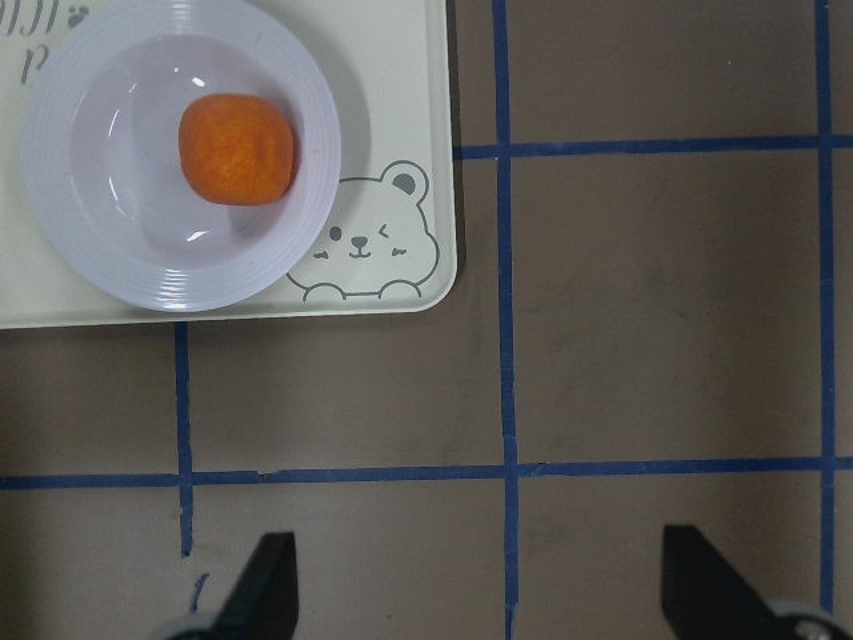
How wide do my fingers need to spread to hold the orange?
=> about 7.2 centimetres
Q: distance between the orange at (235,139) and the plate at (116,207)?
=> about 13.2 centimetres
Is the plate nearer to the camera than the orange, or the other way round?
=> the orange
